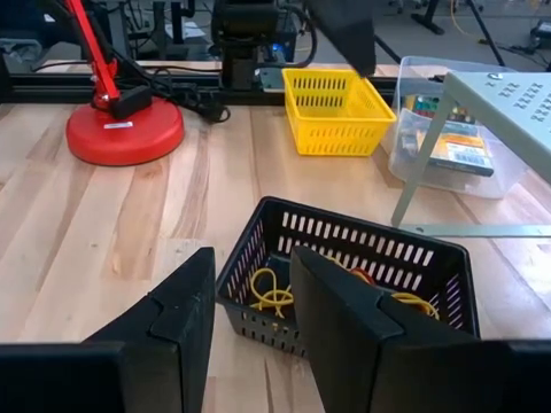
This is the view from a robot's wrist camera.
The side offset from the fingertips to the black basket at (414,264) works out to 13.1 centimetres to the right.
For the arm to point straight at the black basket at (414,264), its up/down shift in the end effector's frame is 8.6 centimetres down.
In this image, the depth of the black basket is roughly 27.9 centimetres.
